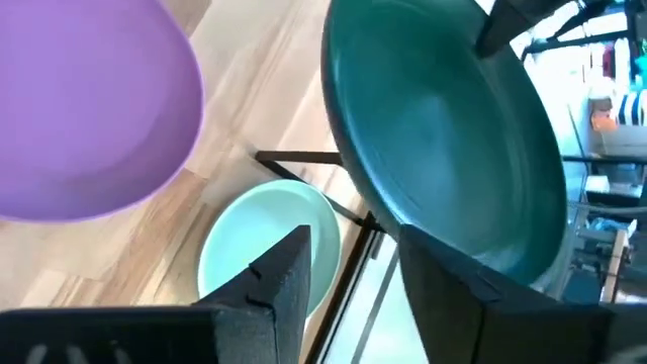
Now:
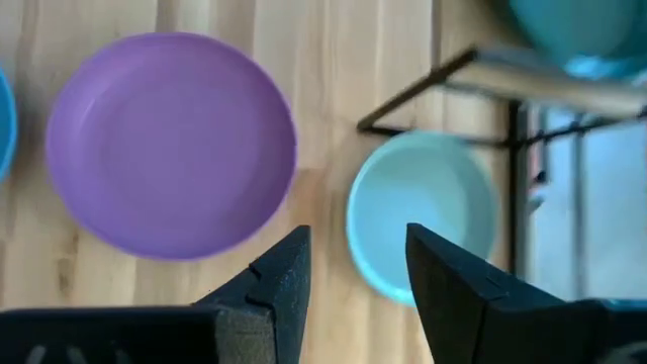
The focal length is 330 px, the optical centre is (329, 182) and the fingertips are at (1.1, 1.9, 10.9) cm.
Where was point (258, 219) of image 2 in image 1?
[115, 202]
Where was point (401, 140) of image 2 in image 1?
[289, 184]
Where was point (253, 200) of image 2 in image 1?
[119, 178]
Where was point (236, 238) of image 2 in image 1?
[84, 213]
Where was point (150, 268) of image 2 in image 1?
out of view
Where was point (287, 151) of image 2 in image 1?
[182, 146]
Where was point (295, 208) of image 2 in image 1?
[160, 204]
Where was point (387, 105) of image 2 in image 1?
[288, 152]
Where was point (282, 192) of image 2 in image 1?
[156, 185]
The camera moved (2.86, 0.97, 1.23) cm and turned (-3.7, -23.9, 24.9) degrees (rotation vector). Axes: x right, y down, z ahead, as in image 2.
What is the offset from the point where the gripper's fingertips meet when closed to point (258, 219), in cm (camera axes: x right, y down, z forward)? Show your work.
In image 1: (115, 202)
Lens distortion: small
Corrected for the turn = (115, 202) rotated by (3.7, 23.9, -24.9) degrees = (292, 228)
Shift in x = 292 - 258 = 34 px
Pixels from centre = 292 - 329 = -37 px
Depth = (focal length · move right - pixels from centre · move ahead) / shift = (330 · 2.86 - (-37) · 1.23) / 34 = (943.8 - (-45.51)) / 34 = 989.31 / 34 = 29.1 cm
Right of the camera = (x - centre x) · depth / focal length = (258 - 329) · 29.1 / 330 = -6.3 cm
Down from the camera = (y - centre y) · depth / focal length = (219 - 182) · 29.1 / 330 = 3.3 cm
Offset = (right, down, depth) - fingertips = (-6.3, 3.3, 29.1) - (1.1, 1.9, 10.9) = (-7.4, 1.4, 18.2) cm
Between the fingers? no
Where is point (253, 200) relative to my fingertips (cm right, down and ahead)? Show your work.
In image 1: (119, 178)
Lens distortion: small
Corrected for the turn = (119, 178) rotated by (3.7, 23.9, -24.9) degrees = (286, 208)
Shift in x = 286 - 253 = 33 px
Pixels from centre = 286 - 329 = -43 px
Depth = (focal length · move right - pixels from centre · move ahead) / shift = (330 · 2.86 - (-43) · 1.23) / 33 = (943.8 - (-52.89)) / 33 = 996.69 / 33 = 30.2 cm
Right of the camera = (x - centre x) · depth / focal length = (253 - 329) · 30.2 / 330 = -7.0 cm
Down from the camera = (y - centre y) · depth / focal length = (200 - 182) · 30.2 / 330 = 1.6 cm
Offset = (right, down, depth) - fingertips = (-7.0, 1.6, 30.2) - (1.1, 1.9, 10.9) = (-8.1, -0.3, 19.3) cm
Between the fingers? no
